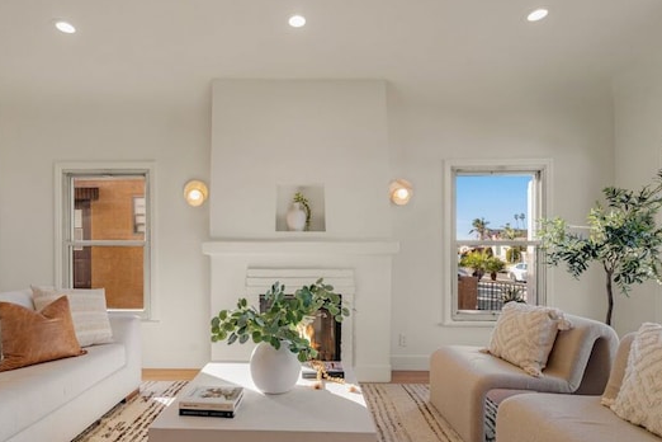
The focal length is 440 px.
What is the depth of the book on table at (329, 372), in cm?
253.5
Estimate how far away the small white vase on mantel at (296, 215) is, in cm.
397.3
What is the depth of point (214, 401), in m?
1.910
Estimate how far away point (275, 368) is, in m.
2.168
